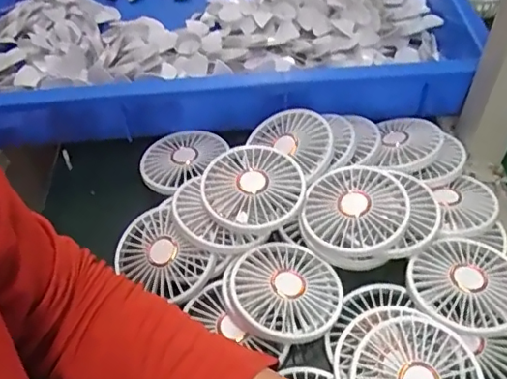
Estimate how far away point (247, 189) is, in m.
0.459
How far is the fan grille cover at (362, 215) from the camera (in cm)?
45.7
